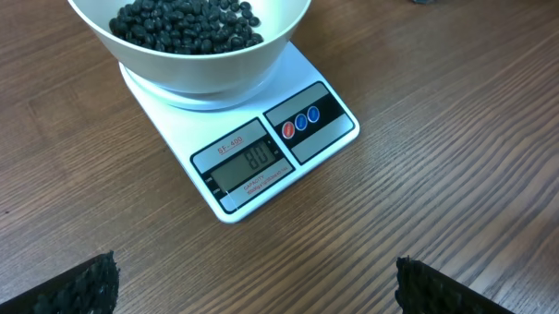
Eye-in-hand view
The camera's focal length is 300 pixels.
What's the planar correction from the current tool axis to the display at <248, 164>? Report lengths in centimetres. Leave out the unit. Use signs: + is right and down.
[-1.3, 3.3]
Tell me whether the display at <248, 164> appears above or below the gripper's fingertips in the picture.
above
